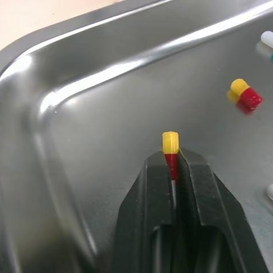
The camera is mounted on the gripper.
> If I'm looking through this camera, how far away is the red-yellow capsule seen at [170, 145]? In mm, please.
102
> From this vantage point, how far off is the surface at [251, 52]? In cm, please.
13.0
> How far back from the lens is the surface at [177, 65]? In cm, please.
12.9
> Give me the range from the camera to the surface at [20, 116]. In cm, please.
10.6
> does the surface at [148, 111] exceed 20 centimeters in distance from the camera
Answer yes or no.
No.
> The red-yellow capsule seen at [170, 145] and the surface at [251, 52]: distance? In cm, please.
8.2
